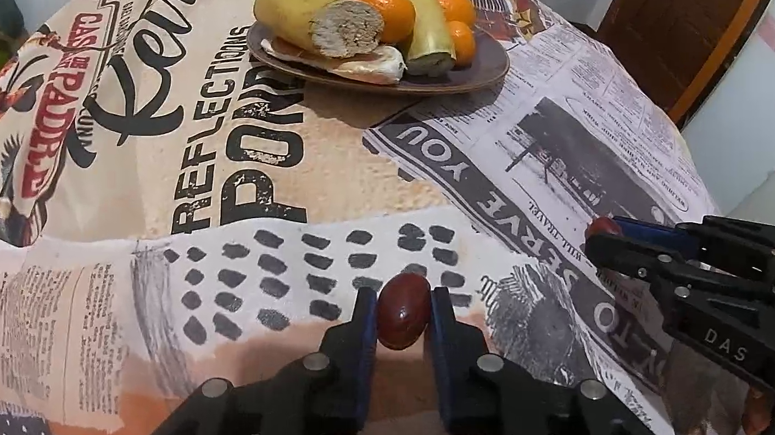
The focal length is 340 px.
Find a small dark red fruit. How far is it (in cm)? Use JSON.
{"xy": [402, 317], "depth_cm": 11.0}
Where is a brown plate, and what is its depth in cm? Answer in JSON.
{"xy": [488, 71], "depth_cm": 20.9}
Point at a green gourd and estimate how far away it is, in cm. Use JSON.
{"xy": [428, 16], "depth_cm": 18.5}
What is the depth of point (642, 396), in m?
0.117
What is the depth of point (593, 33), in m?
1.739
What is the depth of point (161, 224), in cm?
13.1
